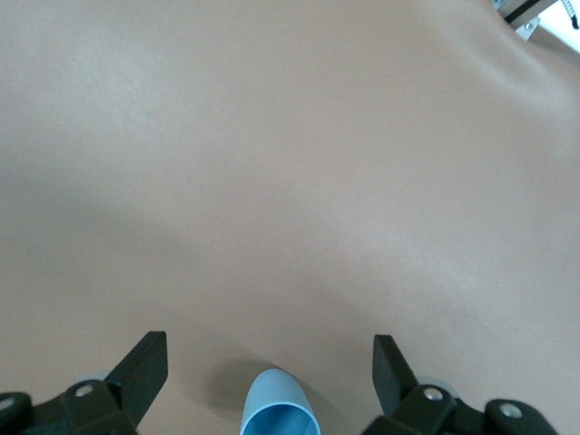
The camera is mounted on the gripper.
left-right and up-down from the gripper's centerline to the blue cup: 0.3 cm right, 18.6 cm down
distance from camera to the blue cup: 41.3 cm
